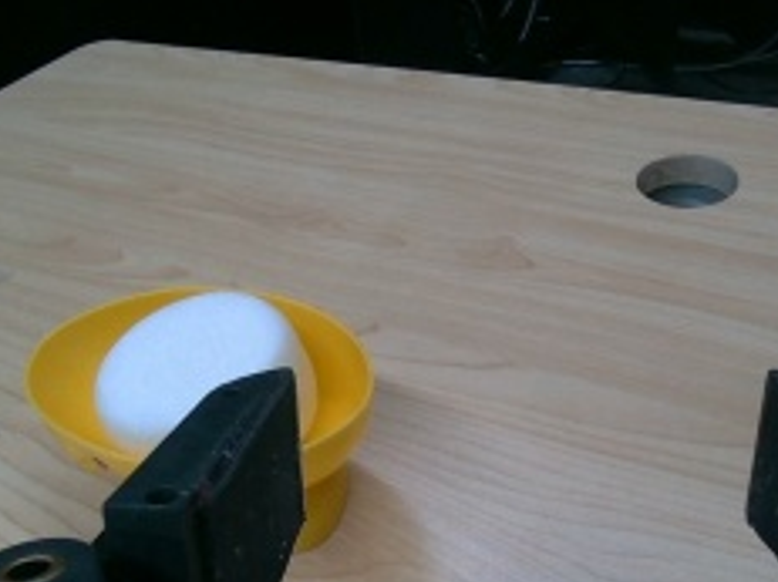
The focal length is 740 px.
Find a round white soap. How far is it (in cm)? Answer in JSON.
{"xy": [217, 334], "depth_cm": 22.9}
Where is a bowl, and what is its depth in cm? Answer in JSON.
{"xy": [65, 365], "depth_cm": 25.3}
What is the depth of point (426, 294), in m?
0.332
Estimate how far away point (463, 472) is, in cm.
25.9
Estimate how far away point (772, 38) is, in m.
1.662
